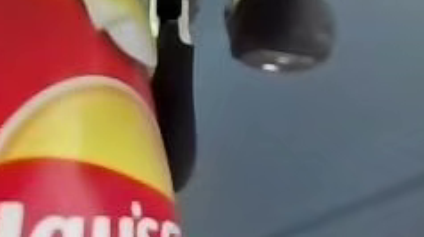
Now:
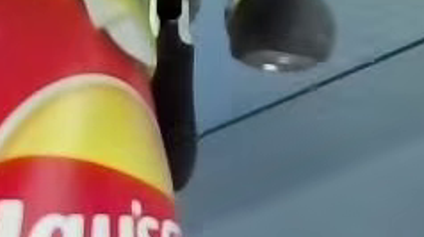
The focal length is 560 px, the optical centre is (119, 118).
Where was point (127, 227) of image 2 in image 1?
on the gripper
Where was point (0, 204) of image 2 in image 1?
moved
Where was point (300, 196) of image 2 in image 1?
out of view
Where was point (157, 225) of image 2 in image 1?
on the gripper
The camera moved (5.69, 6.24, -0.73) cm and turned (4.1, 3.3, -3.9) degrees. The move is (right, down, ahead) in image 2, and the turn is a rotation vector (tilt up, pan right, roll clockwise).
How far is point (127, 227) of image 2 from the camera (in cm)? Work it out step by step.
Same point in image 1: it moves with the camera, so can't triangulate
Depth ≈ 8.0 cm
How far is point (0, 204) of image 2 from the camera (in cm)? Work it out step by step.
Same point in image 1: it moved, so can't triangulate
Depth ≈ 7.3 cm
